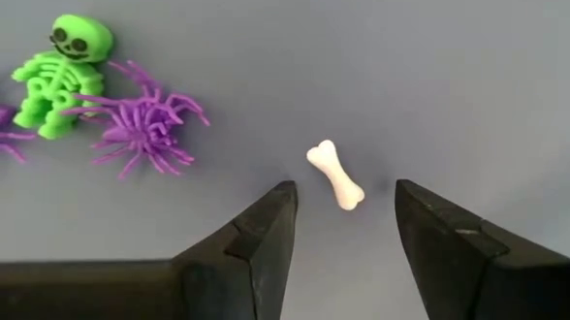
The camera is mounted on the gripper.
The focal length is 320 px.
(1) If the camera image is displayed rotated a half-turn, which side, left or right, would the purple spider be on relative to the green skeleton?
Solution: left
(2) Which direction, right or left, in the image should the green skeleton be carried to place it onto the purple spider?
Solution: right
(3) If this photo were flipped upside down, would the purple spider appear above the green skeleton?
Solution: yes
